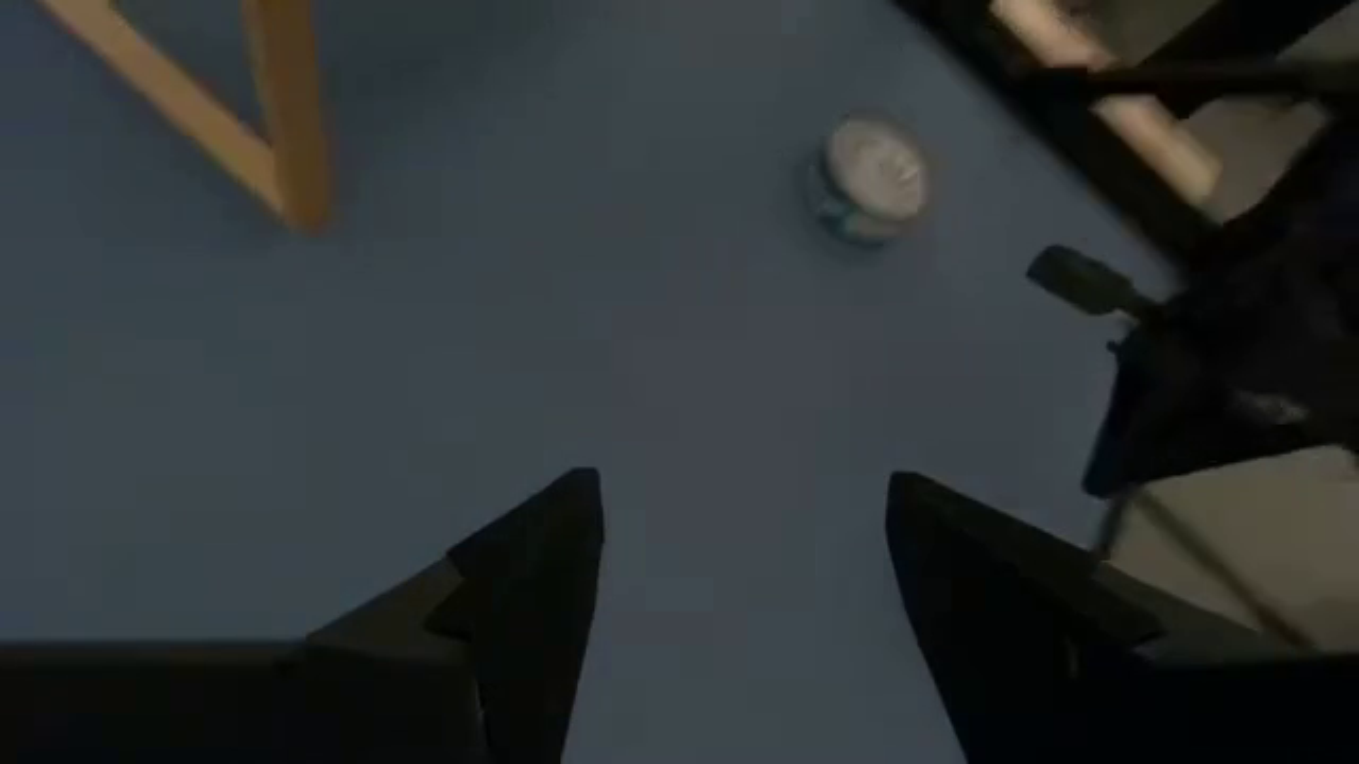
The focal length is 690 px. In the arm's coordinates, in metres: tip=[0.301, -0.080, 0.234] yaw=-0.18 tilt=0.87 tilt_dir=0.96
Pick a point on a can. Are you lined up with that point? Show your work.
Can: at (865, 183)
Where the gripper would land, going straight down: (475, 627)
Offset right in the image ≈ 0.210 m
Offset up in the image ≈ 0.281 m
Image right, in the arm's axes = (cos(yaw), sin(yaw)) = (cos(-0.18), sin(-0.18)) = (0.984, -0.179)
Image up, in the arm's axes = (-sin(yaw), cos(yaw)) = (0.179, 0.984)
Move = offset right × image right + offset up × image up = 0.210 × (0.984, -0.179) + 0.281 × (0.179, 0.984) = (0.257, 0.239) m
New position = tip + move = (0.301, -0.080) + (0.257, 0.239) = (0.558, 0.159) m
Length of the move = √(0.257² + 0.239²) = 0.351 m
Lined up (within 0.02 m)? 0.351 ≥ 0.02, so no
